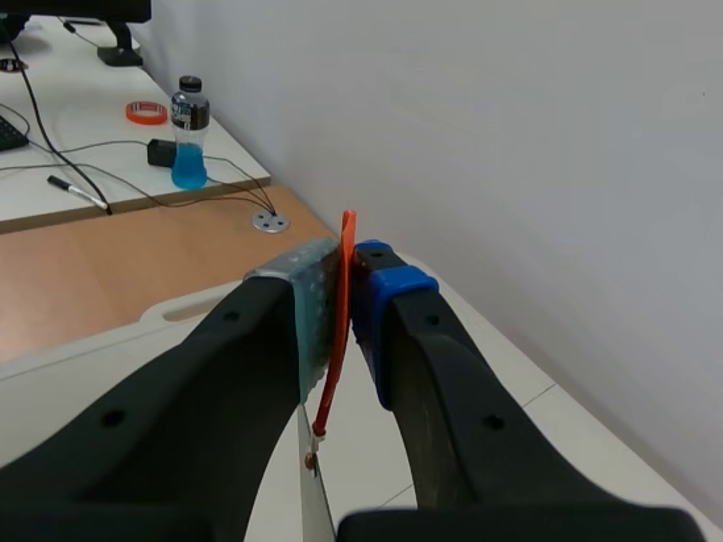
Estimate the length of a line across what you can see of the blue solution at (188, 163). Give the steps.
True size ≈ 8.9 cm
Endpoints: (188, 144), (188, 188)
Apparent size = 188 − 144 = 44 px
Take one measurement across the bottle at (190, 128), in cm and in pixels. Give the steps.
True size ≈ 22.3 cm
Endpoints: (190, 76), (190, 188)
Apparent size = 188 − 76 = 112 px
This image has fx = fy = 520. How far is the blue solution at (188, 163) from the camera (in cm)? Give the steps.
Depth = focal length × true size / apparent size = 520 × 8.9 / 44 = 105.2 cm
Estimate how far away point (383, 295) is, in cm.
10.0
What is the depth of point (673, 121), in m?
0.54
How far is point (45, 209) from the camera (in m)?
0.88
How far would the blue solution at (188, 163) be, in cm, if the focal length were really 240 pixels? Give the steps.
Depth = focal length × true size / apparent size = 240 × 8.9 / 44 = 48.5 cm
